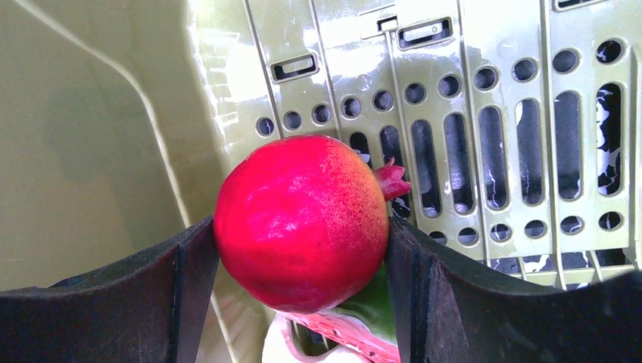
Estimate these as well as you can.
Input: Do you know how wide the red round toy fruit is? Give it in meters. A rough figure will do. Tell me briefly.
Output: 0.07 metres or so.
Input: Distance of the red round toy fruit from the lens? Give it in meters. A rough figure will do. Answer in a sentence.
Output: I'd estimate 0.11 metres.
